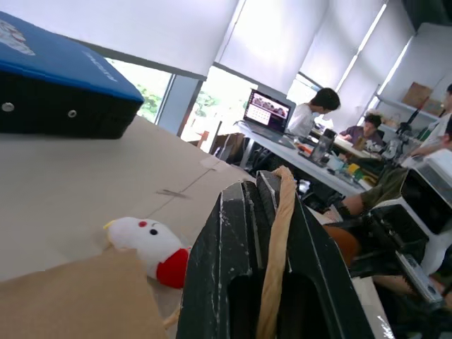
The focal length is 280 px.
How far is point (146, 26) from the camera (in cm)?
103.2
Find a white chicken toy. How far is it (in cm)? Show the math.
Location: (159, 248)
Edge pixels: (141, 259), (167, 228)
Size in pixels = √((167 − 141)² + (259 − 228)²) = 40 px
Physical size ≈ 4.2 cm
Depth = focal length × physical size ÷ size in pixels = 280 × 4.2 ÷ 40 = 29.4 cm
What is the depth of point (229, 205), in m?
0.074
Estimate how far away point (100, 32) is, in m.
0.882
